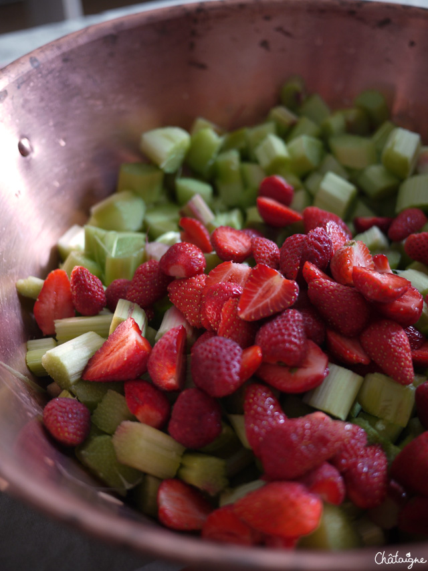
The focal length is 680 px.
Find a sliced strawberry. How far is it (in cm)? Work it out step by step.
Pixel: (281, 509)
Opposite edges: (233, 506), (322, 511)
Apparent size = √((322 - 233)² + (511 - 506)²) = 89 px
Real size ≈ 2.9 cm
Distance = focal length · real size / apparent size = 680 · 2.9 / 89 = 22.2 cm
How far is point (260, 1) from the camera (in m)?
0.378
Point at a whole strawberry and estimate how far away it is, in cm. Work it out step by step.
Pixel: (87, 292)
Opposite edges: (77, 266), (95, 314)
Apparent size = √((95 - 77)² + (314 - 266)²) = 51 px
Real size ≈ 2.3 cm
Distance = focal length · real size / apparent size = 680 · 2.3 / 51 = 30.7 cm
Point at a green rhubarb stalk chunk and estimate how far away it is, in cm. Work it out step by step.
Pixel: (147, 449)
Opposite edges: (114, 432), (179, 465)
Apparent size = √((179 - 114)² + (465 - 432)²) = 73 px
Real size ≈ 2.7 cm
Distance = focal length · real size / apparent size = 680 · 2.7 / 73 = 25.2 cm
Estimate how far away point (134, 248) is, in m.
0.342
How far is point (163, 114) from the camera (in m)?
0.397
